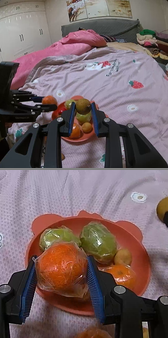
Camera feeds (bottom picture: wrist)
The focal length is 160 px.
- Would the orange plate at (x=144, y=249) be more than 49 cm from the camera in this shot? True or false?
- False.
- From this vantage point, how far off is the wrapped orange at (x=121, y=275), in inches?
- The camera is 6.6 in from the wrapped orange at (x=121, y=275).
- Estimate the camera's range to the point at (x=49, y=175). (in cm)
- The depth is 25.2 cm.
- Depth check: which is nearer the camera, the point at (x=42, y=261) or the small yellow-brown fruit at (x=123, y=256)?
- The point at (x=42, y=261), I think.
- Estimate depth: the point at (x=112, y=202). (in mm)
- 254 mm or so.
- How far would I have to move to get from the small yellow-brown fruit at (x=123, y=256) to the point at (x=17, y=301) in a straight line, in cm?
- Approximately 15.1 cm.
